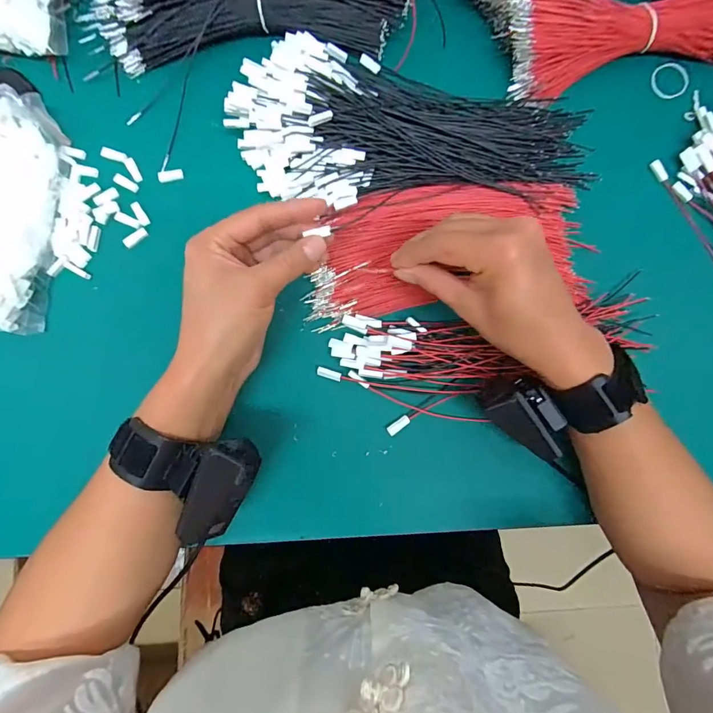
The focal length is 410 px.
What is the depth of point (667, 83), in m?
0.38
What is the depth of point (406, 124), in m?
0.32
